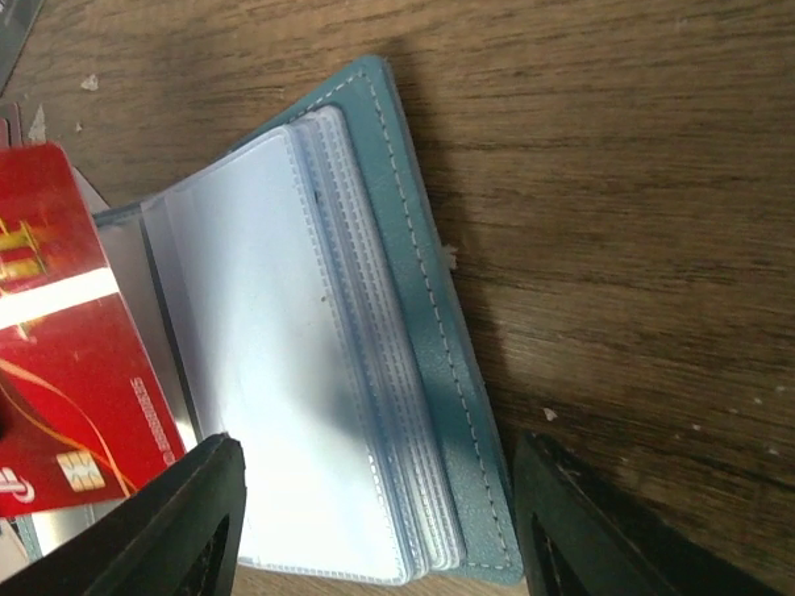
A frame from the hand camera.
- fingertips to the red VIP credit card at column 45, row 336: 7.5 centimetres
